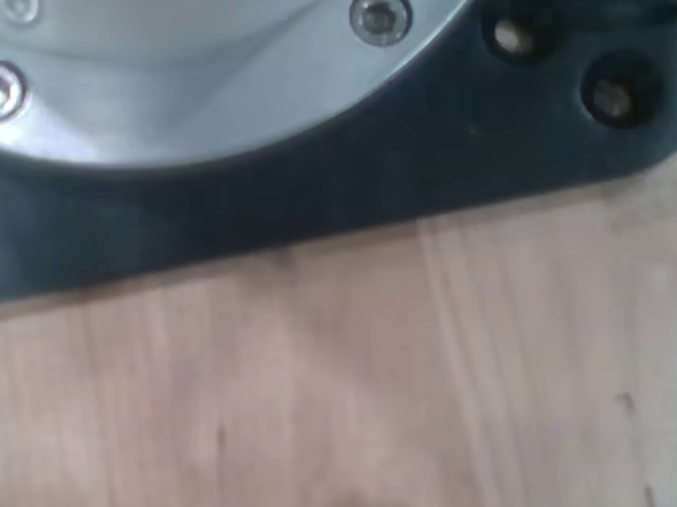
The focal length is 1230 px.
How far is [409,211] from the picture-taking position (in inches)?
7.03

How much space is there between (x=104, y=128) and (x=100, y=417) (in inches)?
1.65

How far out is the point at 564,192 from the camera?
18.5cm

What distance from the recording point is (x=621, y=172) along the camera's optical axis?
0.594 feet

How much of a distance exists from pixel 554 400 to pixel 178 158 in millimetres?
65

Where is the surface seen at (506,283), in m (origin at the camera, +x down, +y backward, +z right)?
(0.004, -0.183, 0.025)

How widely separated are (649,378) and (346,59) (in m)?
0.06

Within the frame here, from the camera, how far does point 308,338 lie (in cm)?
18.0

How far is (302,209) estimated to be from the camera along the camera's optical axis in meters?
0.18

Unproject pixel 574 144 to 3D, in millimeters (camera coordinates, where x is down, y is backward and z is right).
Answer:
(-16, -181, 34)

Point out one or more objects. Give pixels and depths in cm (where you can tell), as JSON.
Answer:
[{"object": "matte black base plate", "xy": [146, 217], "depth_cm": 17.6}, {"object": "bright machined aluminium ring", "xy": [126, 87]}]

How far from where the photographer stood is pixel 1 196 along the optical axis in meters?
0.17

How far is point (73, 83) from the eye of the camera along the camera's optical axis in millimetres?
166

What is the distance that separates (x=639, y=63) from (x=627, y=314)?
3.7cm

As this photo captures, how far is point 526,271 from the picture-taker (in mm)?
183
